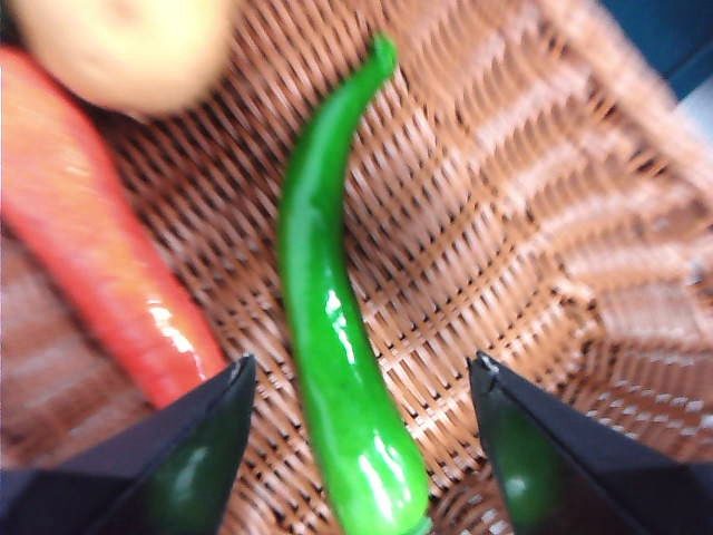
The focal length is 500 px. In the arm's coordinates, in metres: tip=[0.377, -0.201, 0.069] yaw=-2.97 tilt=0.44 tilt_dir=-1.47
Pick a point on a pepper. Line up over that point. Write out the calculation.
Pepper: pixel (333, 324)
Spot straight below the gripper: (362, 363)
Error right in the picture ~ -0.009 m
Error up in the picture ~ 0.012 m
Picture right, in the arm's axes = (cos(yaw), sin(yaw)) = (cos(-2.97), sin(-2.97)) = (-0.985, -0.171)
Picture up, in the arm's axes = (-sin(yaw), cos(yaw)) = (0.171, -0.985)
Move = error right * picture right + error up * picture up = -0.009 * (-0.985, -0.171) + 0.012 * (0.171, -0.985) = (0.011, -0.010) m
Goal = tip + move = (0.377, -0.201) + (0.011, -0.010) = (0.388, -0.211) m
Distance to move = sqrt(0.011**2 + (-0.010)**2) = 0.015 m
Lined up before moving (within 0.02 m)? 0.015 < 0.02, so yes
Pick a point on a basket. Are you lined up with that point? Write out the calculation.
Basket: pixel (525, 190)
Spot straight below the gripper: (362, 363)
Error right in the picture ~ 0.056 m
Error up in the picture ~ 0.056 m
Picture right, in the arm's axes = (cos(yaw), sin(yaw)) = (cos(-2.97), sin(-2.97)) = (-0.985, -0.171)
Picture up, in the arm's axes = (-sin(yaw), cos(yaw)) = (0.171, -0.985)
Move = error right * picture right + error up * picture up = 0.056 * (-0.985, -0.171) + 0.056 * (0.171, -0.985) = (-0.046, -0.065) m
Goal = tip + move = (0.377, -0.201) + (-0.046, -0.065) = (0.331, -0.266) m
Distance to move = sqrt((-0.046)**2 + (-0.065)**2) = 0.080 m
Lined up (within 0.02 m)? 0.080 >= 0.02, so no
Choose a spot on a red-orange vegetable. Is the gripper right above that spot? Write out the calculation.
Red-orange vegetable: pixel (99, 245)
Spot straight below the gripper: (362, 363)
Error right in the picture ~ -0.076 m
Error up in the picture ~ 0.036 m
Picture right, in the arm's axes = (cos(yaw), sin(yaw)) = (cos(-2.97), sin(-2.97)) = (-0.985, -0.171)
Picture up, in the arm's axes = (-sin(yaw), cos(yaw)) = (0.171, -0.985)
Move = error right * picture right + error up * picture up = -0.076 * (-0.985, -0.171) + 0.036 * (0.171, -0.985) = (0.081, -0.022) m
Goal = tip + move = (0.377, -0.201) + (0.081, -0.022) = (0.458, -0.223) m
Distance to move = sqrt(0.081**2 + (-0.022)**2) = 0.084 m
Lined up (within 0.02 m)? 0.084 >= 0.02, so no
